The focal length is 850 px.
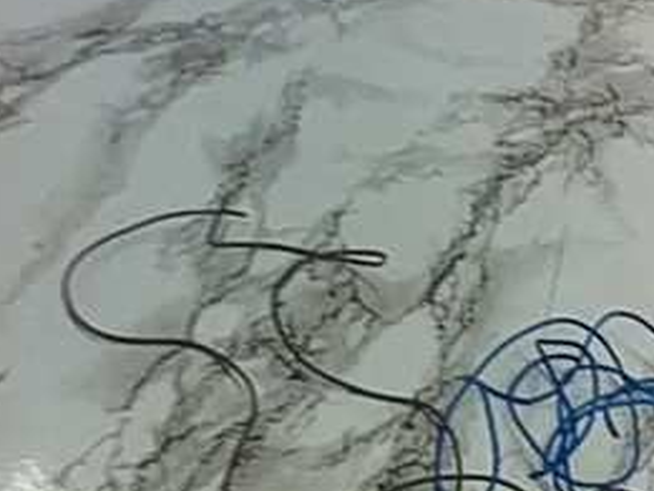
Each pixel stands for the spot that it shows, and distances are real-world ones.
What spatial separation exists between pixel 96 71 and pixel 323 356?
172mm

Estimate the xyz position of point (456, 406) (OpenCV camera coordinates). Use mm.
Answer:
(47, 59, 307)

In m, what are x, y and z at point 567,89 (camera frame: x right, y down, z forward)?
(0.122, -0.080, 0.418)

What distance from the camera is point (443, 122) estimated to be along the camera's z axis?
39.0 cm

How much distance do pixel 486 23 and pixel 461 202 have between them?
0.128m

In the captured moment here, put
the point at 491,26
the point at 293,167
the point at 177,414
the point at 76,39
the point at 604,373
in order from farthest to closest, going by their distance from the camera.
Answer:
the point at 491,26 > the point at 76,39 > the point at 293,167 > the point at 604,373 > the point at 177,414

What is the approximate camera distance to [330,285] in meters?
0.330

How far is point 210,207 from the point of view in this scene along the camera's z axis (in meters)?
0.342

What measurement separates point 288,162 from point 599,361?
15.4cm

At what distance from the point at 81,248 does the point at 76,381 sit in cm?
5.7

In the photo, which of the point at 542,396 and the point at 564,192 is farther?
the point at 564,192

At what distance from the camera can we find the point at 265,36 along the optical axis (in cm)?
40.5

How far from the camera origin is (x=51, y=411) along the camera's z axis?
282mm

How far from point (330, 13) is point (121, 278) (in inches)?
7.29

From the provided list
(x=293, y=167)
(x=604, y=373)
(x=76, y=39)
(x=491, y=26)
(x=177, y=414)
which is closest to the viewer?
(x=177, y=414)

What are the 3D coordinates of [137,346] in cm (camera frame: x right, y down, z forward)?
(-6.9, 3.6, 30.2)

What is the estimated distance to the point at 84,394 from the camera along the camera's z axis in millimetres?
288

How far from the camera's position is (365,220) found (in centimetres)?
35.1

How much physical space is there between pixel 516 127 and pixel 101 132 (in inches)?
7.57

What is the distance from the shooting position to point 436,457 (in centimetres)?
29.3

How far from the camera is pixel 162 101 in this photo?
1.218ft

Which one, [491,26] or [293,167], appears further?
[491,26]

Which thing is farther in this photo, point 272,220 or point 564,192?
point 564,192
